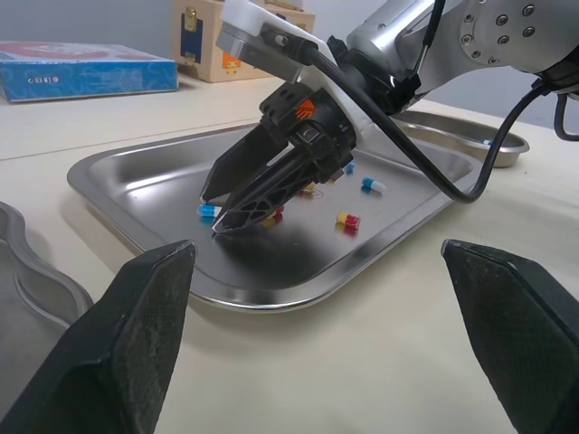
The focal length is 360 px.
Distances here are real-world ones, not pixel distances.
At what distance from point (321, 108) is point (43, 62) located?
0.418 metres

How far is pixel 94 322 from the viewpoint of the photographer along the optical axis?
0.060 m

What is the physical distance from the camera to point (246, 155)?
23.1 cm

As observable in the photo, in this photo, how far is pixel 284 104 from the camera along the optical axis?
7.65 inches

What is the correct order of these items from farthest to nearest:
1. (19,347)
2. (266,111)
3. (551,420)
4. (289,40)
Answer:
(266,111) > (289,40) > (19,347) > (551,420)

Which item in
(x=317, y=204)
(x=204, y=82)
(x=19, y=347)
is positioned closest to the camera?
(x=19, y=347)

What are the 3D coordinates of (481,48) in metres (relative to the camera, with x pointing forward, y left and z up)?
(0.205, -0.110, 0.097)

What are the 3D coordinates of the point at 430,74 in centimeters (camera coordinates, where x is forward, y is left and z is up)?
(21.8, -8.5, 8.7)

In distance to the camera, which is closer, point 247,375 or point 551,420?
point 551,420

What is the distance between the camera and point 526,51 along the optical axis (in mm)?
201

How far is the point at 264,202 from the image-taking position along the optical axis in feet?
0.672

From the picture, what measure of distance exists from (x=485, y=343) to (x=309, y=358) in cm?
7.6

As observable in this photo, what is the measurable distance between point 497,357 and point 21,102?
531 mm

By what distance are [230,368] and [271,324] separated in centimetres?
2.8

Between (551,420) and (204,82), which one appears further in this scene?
(204,82)

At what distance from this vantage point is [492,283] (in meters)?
0.078

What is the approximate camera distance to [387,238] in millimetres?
195

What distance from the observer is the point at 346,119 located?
0.194 meters

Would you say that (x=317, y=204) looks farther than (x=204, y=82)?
No

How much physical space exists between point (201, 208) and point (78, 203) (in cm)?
7.7

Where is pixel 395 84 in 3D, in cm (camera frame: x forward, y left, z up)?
(21.0, -6.2, 7.7)

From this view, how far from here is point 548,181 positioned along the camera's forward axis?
0.362 meters
